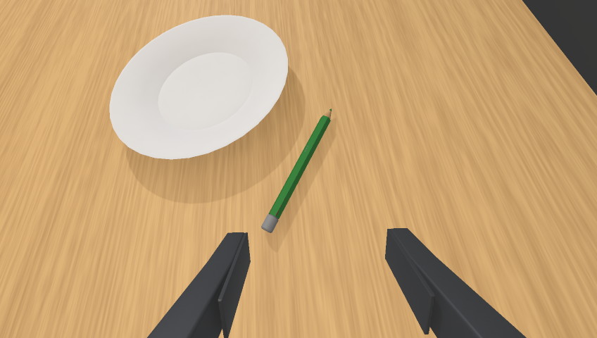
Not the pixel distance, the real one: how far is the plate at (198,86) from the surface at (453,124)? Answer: I'd say 23.9 cm.
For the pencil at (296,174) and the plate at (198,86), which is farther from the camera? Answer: That's the plate.
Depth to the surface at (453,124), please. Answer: Depth: 20.2 cm.
